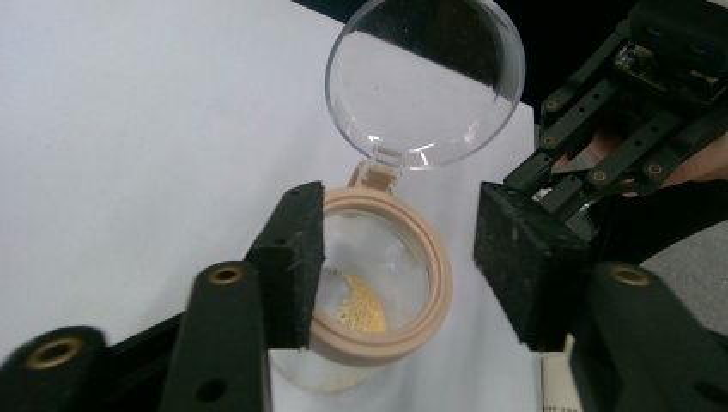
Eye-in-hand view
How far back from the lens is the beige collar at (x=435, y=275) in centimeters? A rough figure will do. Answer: Looks like 17 centimetres.
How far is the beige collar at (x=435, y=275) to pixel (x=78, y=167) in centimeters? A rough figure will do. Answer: Roughly 24 centimetres in a straight line.
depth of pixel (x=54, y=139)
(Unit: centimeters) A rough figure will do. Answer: 25 centimetres.
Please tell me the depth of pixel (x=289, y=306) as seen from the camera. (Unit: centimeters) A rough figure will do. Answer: Close to 8 centimetres.
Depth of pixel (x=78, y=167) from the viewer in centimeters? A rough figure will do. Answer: It's roughly 24 centimetres from the lens.
